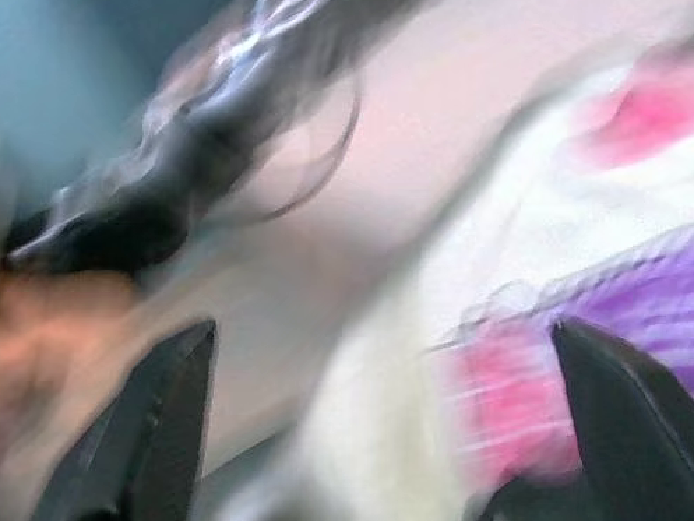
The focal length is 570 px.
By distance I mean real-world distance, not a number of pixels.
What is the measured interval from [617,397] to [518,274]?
0.220m

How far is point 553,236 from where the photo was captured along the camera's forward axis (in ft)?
0.999

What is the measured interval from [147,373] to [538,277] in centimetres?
24.1

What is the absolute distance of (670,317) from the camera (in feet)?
0.724

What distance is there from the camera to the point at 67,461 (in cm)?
7.3

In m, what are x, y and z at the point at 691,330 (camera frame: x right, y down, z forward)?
(0.128, 0.026, 0.212)

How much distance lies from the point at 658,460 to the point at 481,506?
0.593ft

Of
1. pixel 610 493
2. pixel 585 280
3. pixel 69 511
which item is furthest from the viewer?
pixel 585 280

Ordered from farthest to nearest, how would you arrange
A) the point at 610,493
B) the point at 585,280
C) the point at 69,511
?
the point at 585,280 > the point at 610,493 > the point at 69,511

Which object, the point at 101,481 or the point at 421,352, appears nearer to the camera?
the point at 101,481

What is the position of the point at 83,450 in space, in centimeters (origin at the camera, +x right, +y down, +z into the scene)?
(-3.5, 2.5, 7.4)

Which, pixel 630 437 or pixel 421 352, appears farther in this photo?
pixel 421 352

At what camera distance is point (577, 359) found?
0.105 meters

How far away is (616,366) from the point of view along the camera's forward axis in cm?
9.0

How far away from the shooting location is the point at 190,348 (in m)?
0.094

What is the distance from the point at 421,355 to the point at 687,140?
181 millimetres

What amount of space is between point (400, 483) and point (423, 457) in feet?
0.067

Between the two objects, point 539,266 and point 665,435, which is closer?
point 665,435

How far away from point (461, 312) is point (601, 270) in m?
0.077

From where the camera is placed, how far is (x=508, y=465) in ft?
0.784

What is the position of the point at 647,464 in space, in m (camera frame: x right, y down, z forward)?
(0.042, 0.028, 0.080)

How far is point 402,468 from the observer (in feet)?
0.936

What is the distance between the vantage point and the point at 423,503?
0.265 m
